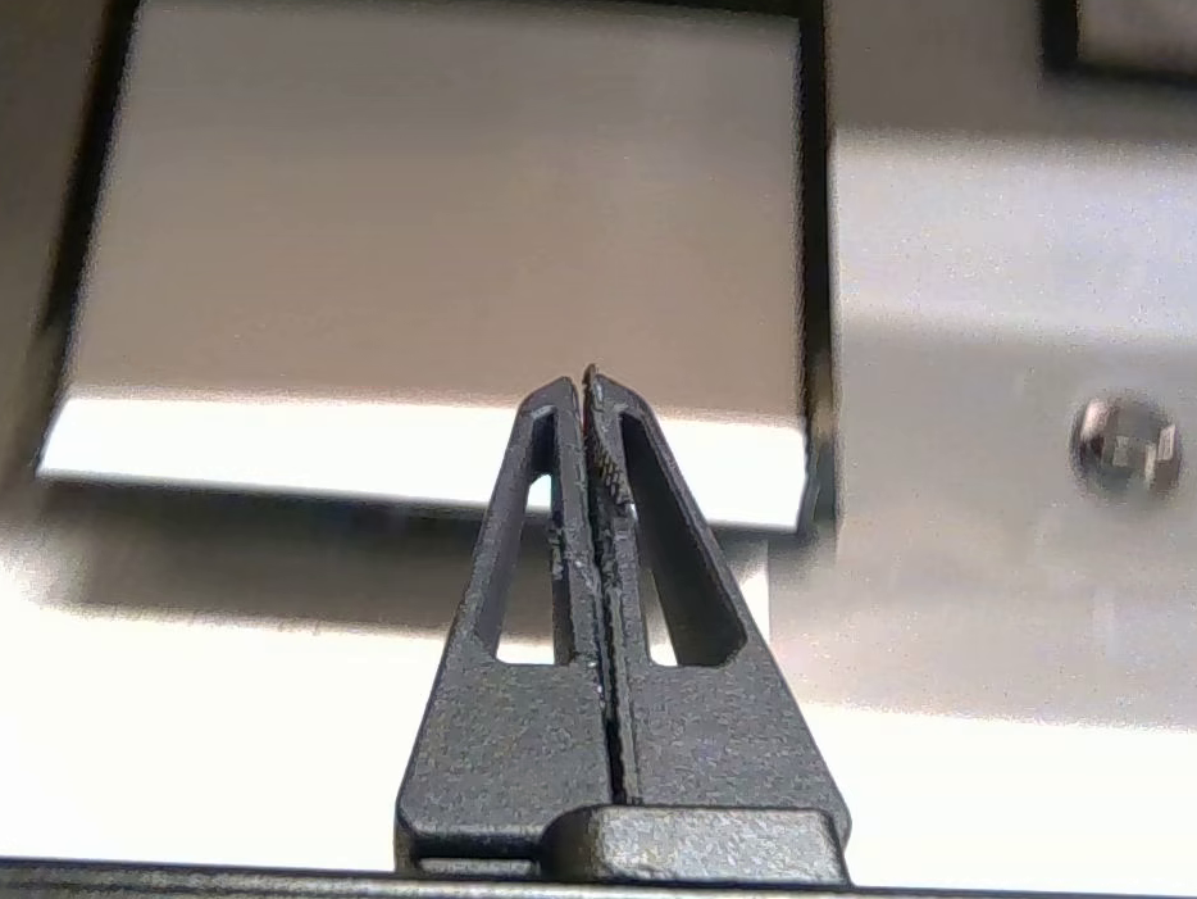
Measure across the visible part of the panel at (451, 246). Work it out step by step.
True size ≈ 20.2 cm
Edges: (98, 237), (800, 255)
Size in the image = √((800 − 98)² + (255 − 237)²) = 702 px
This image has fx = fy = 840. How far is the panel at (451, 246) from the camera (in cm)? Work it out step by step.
Distance = focal length × true size ÷ size in the image = 840 × 20.2 ÷ 702 = 24.2 cm
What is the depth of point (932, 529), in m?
0.439
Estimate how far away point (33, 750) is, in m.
0.265
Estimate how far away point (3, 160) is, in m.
0.314
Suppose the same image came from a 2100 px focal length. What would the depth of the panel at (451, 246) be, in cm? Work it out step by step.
Distance = focal length × true size ÷ size in the image = 2100 × 20.2 ÷ 702 = 60.4 cm
